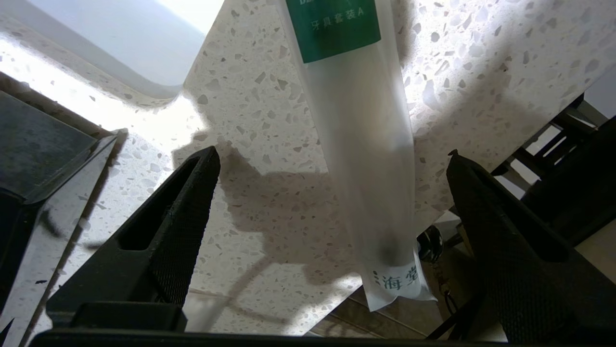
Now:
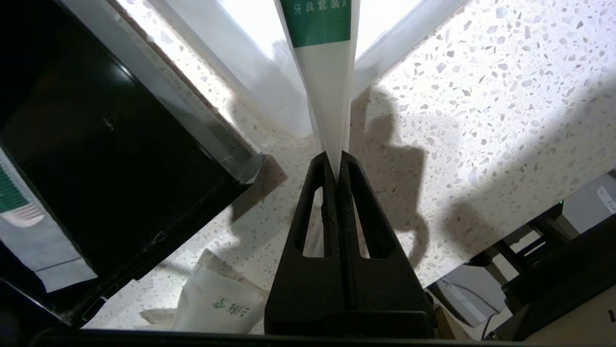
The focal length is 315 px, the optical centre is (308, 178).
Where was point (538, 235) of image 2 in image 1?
[557, 130]
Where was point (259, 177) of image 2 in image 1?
hidden
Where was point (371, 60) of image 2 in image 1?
out of view
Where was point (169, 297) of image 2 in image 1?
hidden
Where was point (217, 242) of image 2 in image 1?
hidden
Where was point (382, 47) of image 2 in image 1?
out of view
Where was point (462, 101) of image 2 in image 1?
out of view
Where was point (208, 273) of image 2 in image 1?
hidden
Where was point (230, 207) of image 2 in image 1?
hidden
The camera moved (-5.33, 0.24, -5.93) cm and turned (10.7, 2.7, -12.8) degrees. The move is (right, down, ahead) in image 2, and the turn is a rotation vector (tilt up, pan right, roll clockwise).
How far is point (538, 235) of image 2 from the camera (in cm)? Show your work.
Same point in image 1: (557, 130)
Lens distortion: small
Corrected for the turn = (557, 130) rotated by (-10.7, -2.7, 12.8) degrees = (533, 242)
Parallax in y = 242 - 235 = 7 px, too small to triangulate
Depth ≈ 66.7 cm
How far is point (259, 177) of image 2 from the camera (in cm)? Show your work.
Same point in image 1: hidden, so can't triangulate
Depth ≈ 19.5 cm
